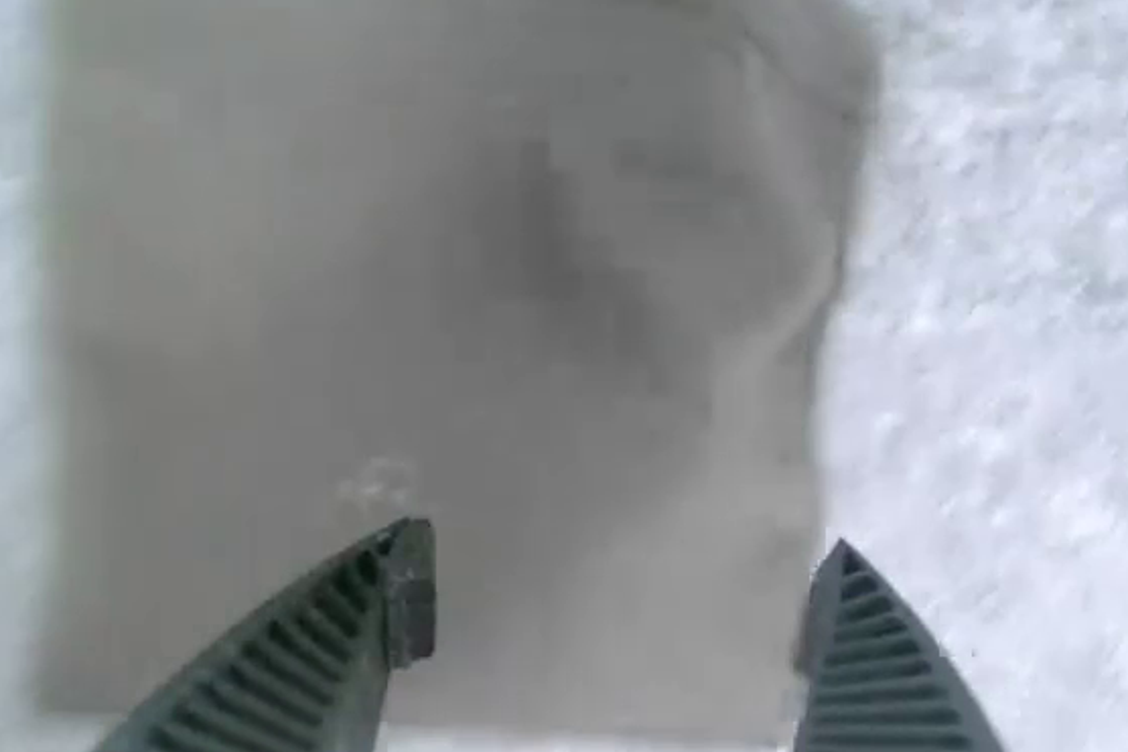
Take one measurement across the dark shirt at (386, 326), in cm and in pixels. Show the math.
Physical size ≈ 16.3 cm
Endpoints: (44, 326), (825, 328)
Size in pixels = √((825 − 44)² + (328 − 326)²) = 781 px
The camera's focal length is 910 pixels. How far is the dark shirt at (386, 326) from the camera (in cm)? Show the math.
Distance = focal length × physical size ÷ size in pixels = 910 × 16.3 ÷ 781 = 19.0 cm
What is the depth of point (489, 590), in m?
0.200
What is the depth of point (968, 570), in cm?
22.4
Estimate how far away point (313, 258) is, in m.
0.181
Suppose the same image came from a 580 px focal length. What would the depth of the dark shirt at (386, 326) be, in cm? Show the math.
Distance = focal length × physical size ÷ size in pixels = 580 × 16.3 ÷ 781 = 12.1 cm
